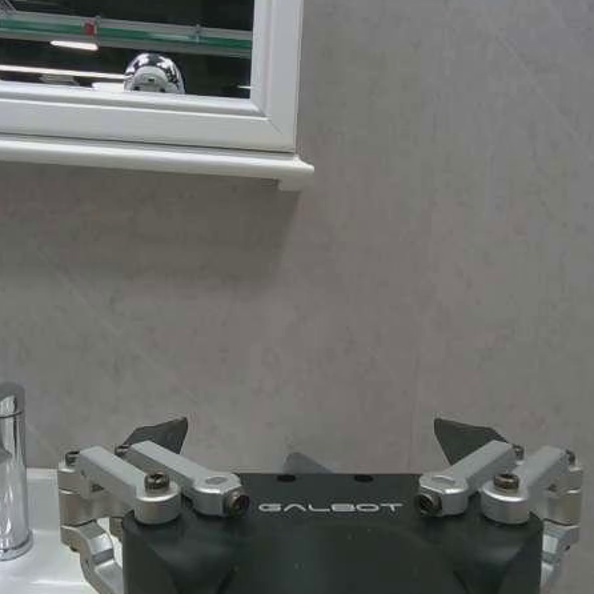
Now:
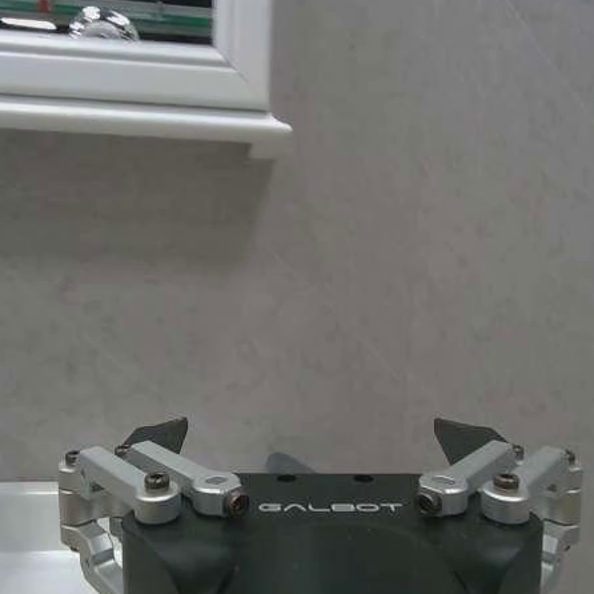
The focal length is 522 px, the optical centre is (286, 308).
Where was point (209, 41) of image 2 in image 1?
[246, 93]
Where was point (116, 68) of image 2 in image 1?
[166, 117]
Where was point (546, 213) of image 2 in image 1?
[548, 242]
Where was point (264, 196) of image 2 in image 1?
[290, 223]
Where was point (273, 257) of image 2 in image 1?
[297, 277]
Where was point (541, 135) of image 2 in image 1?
[544, 170]
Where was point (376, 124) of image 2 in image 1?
[391, 160]
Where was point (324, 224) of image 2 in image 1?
[343, 248]
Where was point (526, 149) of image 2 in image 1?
[530, 184]
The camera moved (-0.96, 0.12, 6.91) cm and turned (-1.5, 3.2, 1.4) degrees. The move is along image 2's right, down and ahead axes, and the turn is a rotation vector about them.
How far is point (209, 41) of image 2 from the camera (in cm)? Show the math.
In image 1: (246, 93)
Lens distortion: small
Without the rotation = (246, 93) rotated by (1.5, -3.2, -1.4) degrees = (210, 77)
Parallax in y = 77 - 41 = 36 px
Pixels from centre = 77 - 308 = -231 px
Depth = (focal length * move down - pixels from centre * move ahead) / parallax = (522 * 0.12 - (-231) * 6.91) / 36 = (62.64 - (-1596.21)) / 36 = 1658.85 / 36 = 46.1 cm
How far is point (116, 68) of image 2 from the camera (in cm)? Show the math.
In image 1: (166, 117)
Lens distortion: small
Without the rotation = (166, 117) rotated by (1.5, -3.2, -1.4) degrees = (129, 102)
Parallax in y = 102 - 68 = 34 px
Pixels from centre = 102 - 308 = -206 px
Depth = (focal length * move down - pixels from centre * move ahead) / parallax = (522 * 0.12 - (-206) * 6.91) / 34 = (62.64 - (-1423.46)) / 34 = 1486.1 / 34 = 43.7 cm
